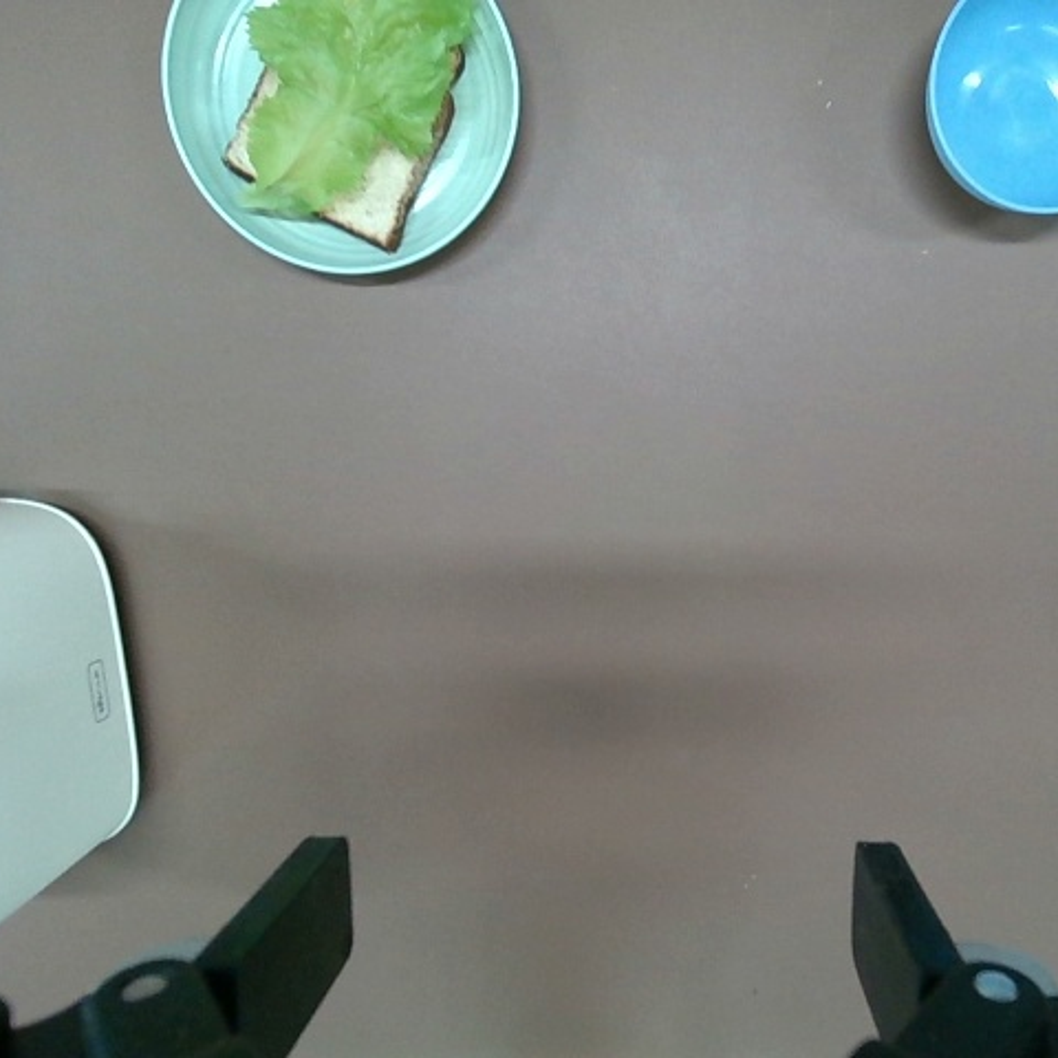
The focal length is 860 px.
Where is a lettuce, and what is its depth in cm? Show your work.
Location: (360, 67)
Endpoints: (258, 106), (439, 106)
Span in pixels = 439 - 258 = 181 px
Physical span ≈ 9.8 cm
Depth = focal length * physical span / span in pixels = 860 * 9.8 / 181 = 46.6 cm
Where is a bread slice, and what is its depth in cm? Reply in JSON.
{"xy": [375, 208], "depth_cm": 49.0}
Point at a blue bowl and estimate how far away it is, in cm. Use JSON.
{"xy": [1052, 93], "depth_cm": 49.7}
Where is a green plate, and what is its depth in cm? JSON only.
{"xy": [208, 60], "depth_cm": 48.2}
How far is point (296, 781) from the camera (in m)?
0.575
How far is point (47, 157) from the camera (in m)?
0.501
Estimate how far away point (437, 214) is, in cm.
50.0
